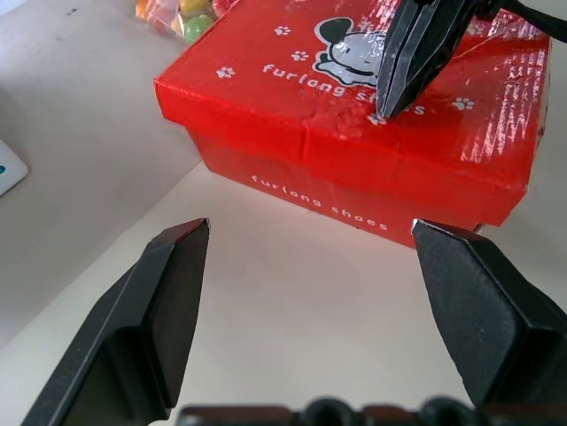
<question>So how far away from us is the point at (485, 59) in this picture (cm)? A rough figure will do.</question>
<answer>The z-distance from the camera to the point at (485, 59) is 20 cm.</answer>
<question>Determine the distance from the point at (375, 251) to the point at (291, 148). [cm] A rough figure will do.</question>
<answer>From the point at (375, 251) to the point at (291, 148) it is 9 cm.</answer>
<question>How far does the camera sit from the point at (259, 111) (cm)? A rough figure will do.</question>
<answer>The photo places the point at (259, 111) at a depth of 19 cm.</answer>
<question>Which is nearer to the camera, would you say: the point at (375, 251) or the point at (532, 311)?</question>
<answer>Looking at the point at (375, 251) and the point at (532, 311), the camera sits closer to the point at (532, 311).</answer>
